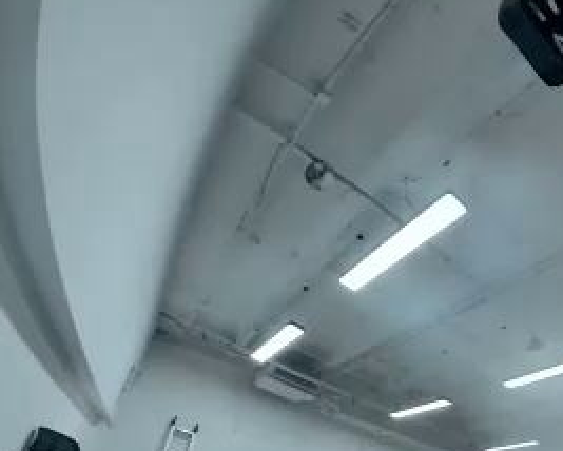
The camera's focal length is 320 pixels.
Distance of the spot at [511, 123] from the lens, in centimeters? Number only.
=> 202.6
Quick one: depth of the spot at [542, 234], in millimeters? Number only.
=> 2409
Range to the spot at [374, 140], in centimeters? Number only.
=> 241.8
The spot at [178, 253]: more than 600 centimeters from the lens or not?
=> no
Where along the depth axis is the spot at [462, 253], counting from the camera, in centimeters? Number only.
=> 284.9
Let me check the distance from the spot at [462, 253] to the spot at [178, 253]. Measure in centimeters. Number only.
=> 301.6
